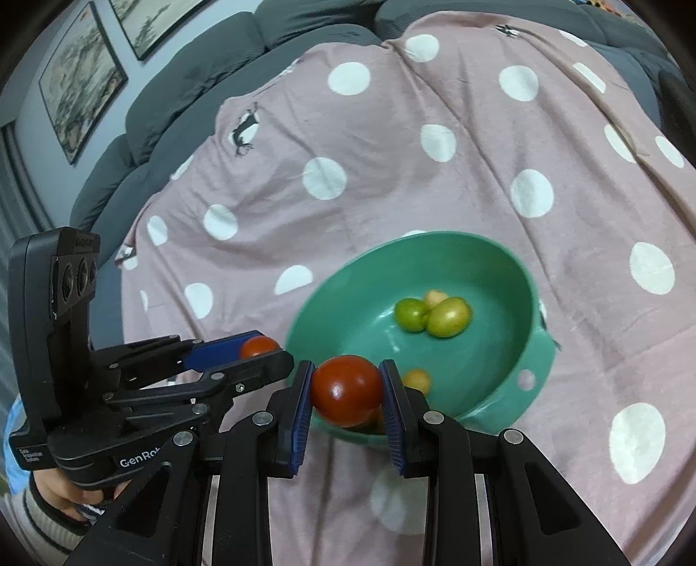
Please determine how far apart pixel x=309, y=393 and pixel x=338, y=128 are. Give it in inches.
15 inches
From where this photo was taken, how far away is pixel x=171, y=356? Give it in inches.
6 inches
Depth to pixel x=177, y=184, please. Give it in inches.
18 inches
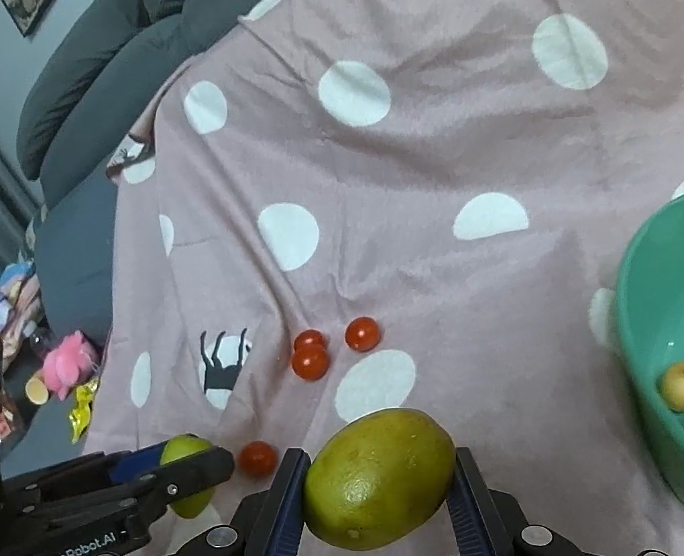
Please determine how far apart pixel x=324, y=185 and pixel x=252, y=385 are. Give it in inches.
8 inches
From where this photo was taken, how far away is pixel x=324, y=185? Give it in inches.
17 inches
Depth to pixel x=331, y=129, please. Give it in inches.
16 inches
